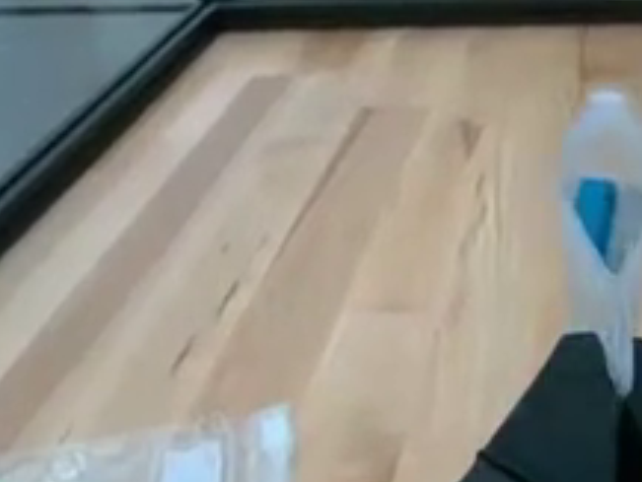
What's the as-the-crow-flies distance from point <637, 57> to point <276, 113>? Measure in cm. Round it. Estimated: 23 cm.
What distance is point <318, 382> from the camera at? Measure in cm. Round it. It's 39 cm away.
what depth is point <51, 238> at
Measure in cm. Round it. It's about 52 cm away.
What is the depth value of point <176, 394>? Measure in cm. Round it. Maybe 40 cm.
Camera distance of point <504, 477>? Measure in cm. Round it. 7 cm.
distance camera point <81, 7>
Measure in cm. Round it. The depth is 326 cm.
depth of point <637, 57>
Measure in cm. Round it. The depth is 59 cm.
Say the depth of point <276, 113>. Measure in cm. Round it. I'd say 60 cm.
